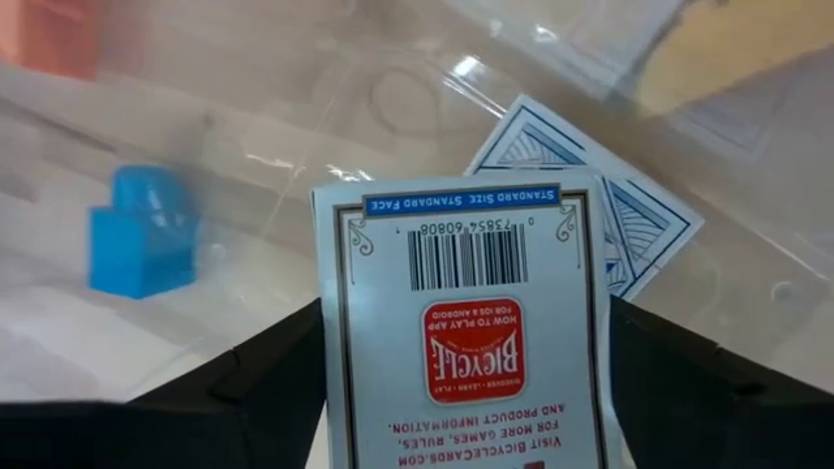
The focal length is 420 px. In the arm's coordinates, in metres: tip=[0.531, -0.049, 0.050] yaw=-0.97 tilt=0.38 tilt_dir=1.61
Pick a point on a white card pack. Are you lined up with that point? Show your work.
White card pack: at (464, 340)
Going straight down, the gripper lands at: (459, 311)
Gap right in the image ≈ 0.006 m
Gap up in the image ≈ 0.001 m
Image right, in the arm's axes = (cos(yaw), sin(yaw)) = (cos(-0.97), sin(-0.97)) = (0.565, -0.825)
Image up, in the arm's axes = (-sin(yaw), cos(yaw)) = (0.825, 0.565)
Move = gap right * image right + gap up * image up = 0.006 * (0.565, -0.825) + 0.001 * (0.825, 0.565) = (0.004, -0.004) m
Goal = tip + move = (0.531, -0.049) + (0.004, -0.004) = (0.535, -0.053) m
Length of the move = sqrt(0.004^2 + (-0.004)^2) = 0.006 m
Lined up (within 0.02 m)? 0.006 < 0.02, so yes
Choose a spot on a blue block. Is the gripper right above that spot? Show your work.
Blue block: at (141, 248)
Going straight down, the gripper lands at: (459, 311)
Gap right in the image ≈ -0.149 m
Gap up in the image ≈ 0.005 m
Image right, in the arm's axes = (cos(yaw), sin(yaw)) = (cos(-0.97), sin(-0.97)) = (0.565, -0.825)
Image up, in the arm's axes = (-sin(yaw), cos(yaw)) = (0.825, 0.565)
Move = gap right * image right + gap up * image up = -0.149 * (0.565, -0.825) + 0.005 * (0.825, 0.565) = (-0.080, 0.126) m
Goal = tip + move = (0.531, -0.049) + (-0.080, 0.126) = (0.451, 0.077) m
Length of the move = sqrt((-0.080)^2 + 0.126^2) = 0.149 m
Lined up (within 0.02 m)? 0.149 >= 0.02, so no
